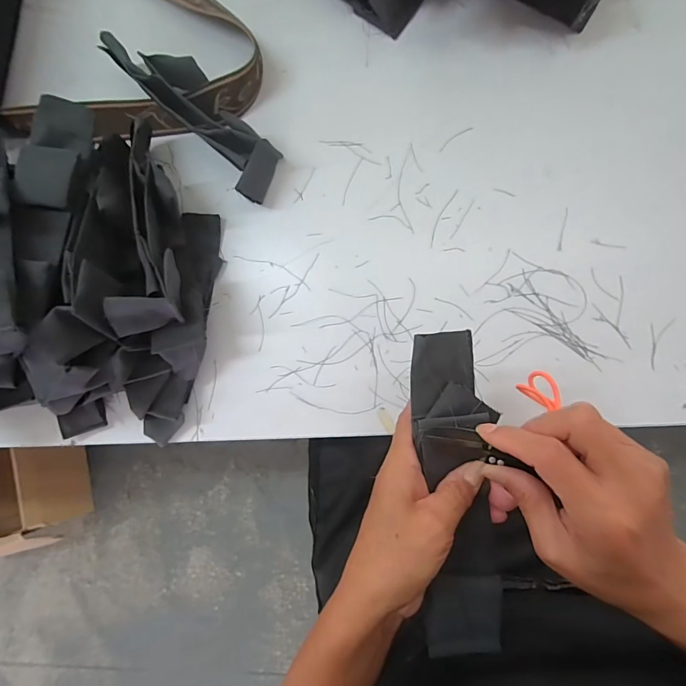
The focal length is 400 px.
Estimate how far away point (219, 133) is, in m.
0.347
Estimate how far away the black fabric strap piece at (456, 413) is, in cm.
24.5
